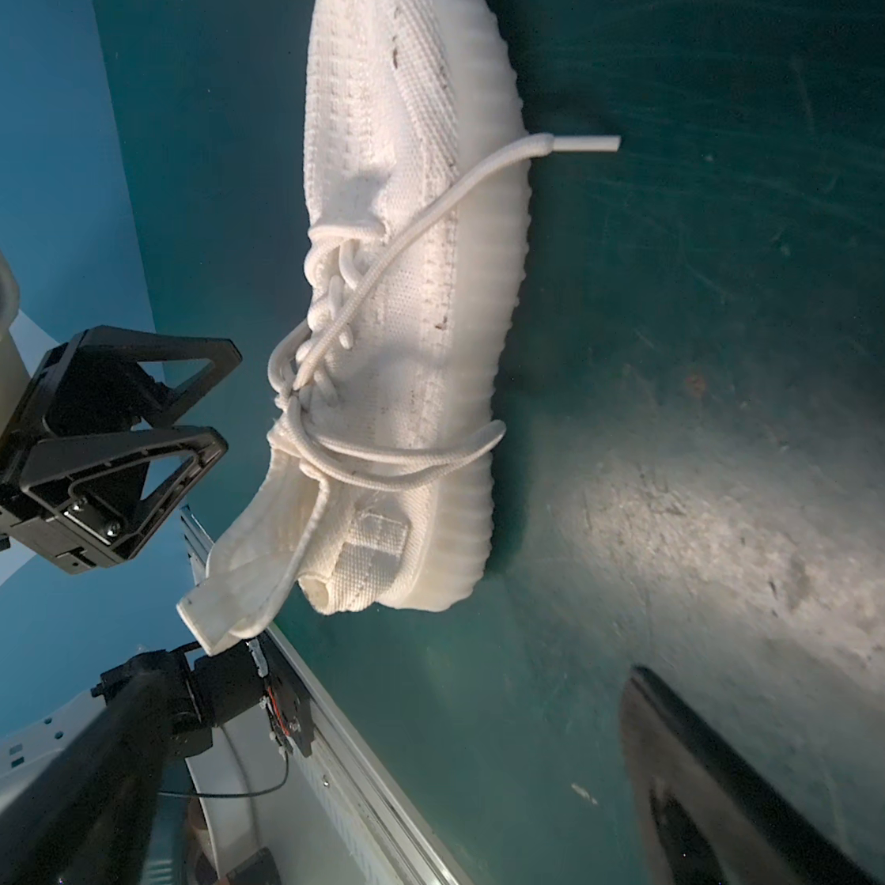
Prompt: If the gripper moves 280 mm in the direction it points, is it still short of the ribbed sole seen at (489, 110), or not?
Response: no

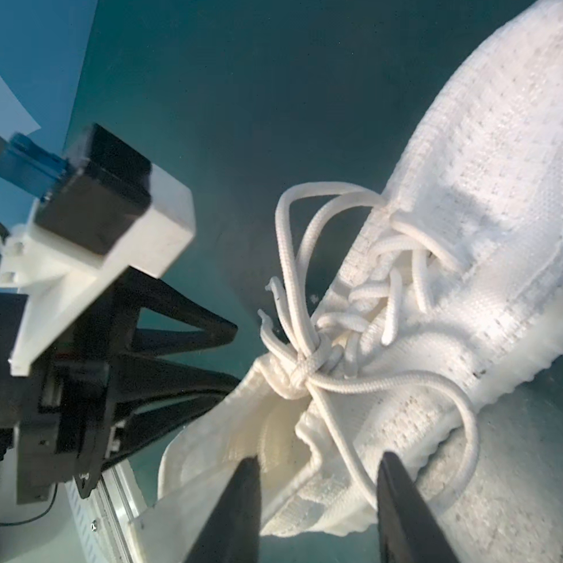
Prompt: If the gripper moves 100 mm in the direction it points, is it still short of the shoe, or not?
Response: no

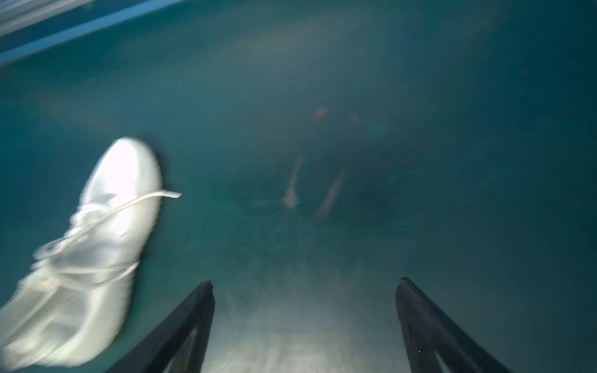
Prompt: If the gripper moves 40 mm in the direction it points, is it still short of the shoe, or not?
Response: yes

